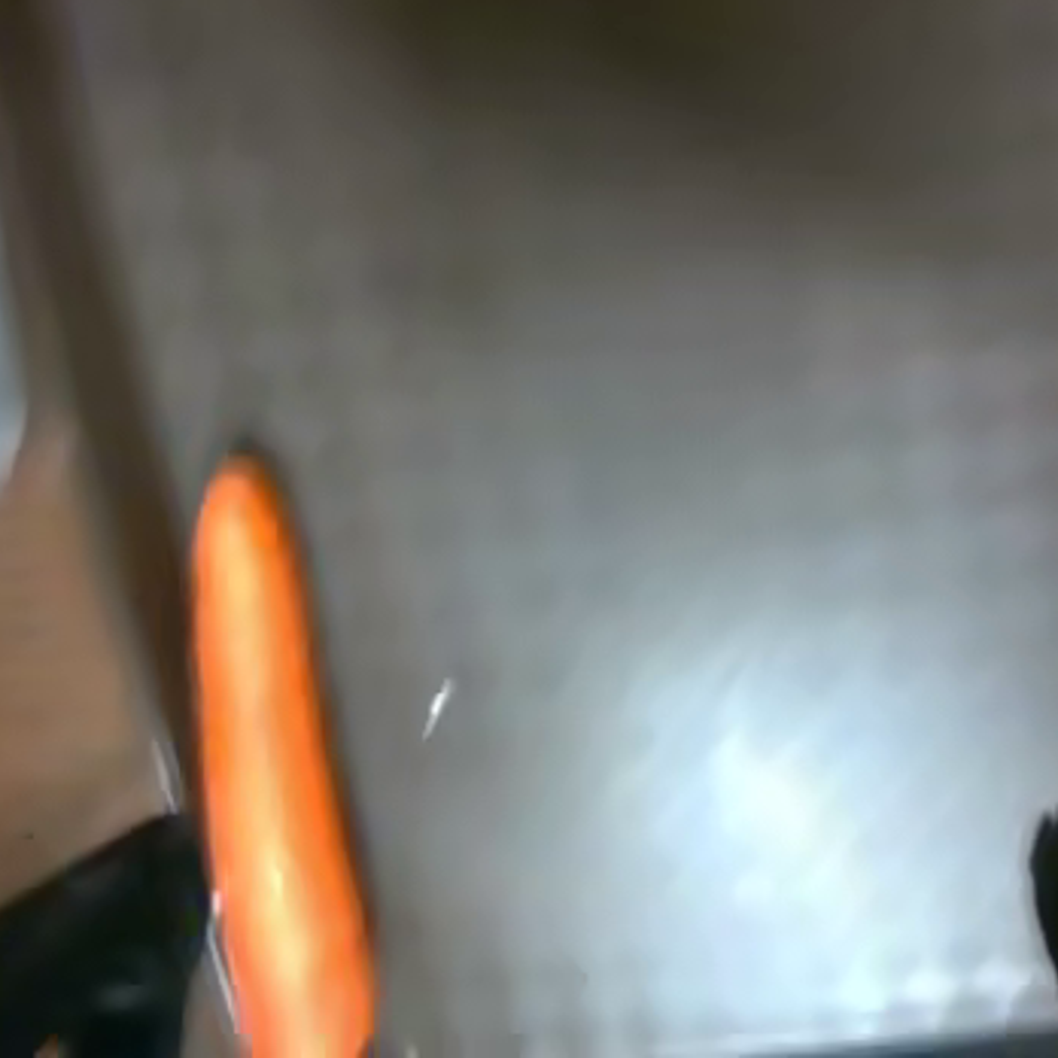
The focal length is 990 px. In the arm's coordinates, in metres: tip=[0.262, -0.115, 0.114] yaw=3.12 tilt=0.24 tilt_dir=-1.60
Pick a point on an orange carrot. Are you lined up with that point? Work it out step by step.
Orange carrot: at (284, 864)
Where the gripper would land: (619, 545)
Offset right in the picture: about -0.074 m
Offset up in the picture: about -0.073 m
Picture right, in the arm's axes = (cos(yaw), sin(yaw)) = (cos(3.12), sin(3.12)) = (-1.000, 0.022)
Picture up, in the arm's axes = (-sin(yaw), cos(yaw)) = (-0.022, -1.000)
Move = offset right * picture right + offset up * picture up = -0.074 * (-1.000, 0.022) + (-0.073) * (-0.022, -1.000) = (0.076, 0.071) m
Target = tip + move = (0.262, -0.115) + (0.076, 0.071) = (0.338, -0.044) m
Length of the move = sqrt(0.076^2 + 0.071^2) = 0.104 m
Lined up (within 0.02 m)? 0.104 >= 0.02, so no
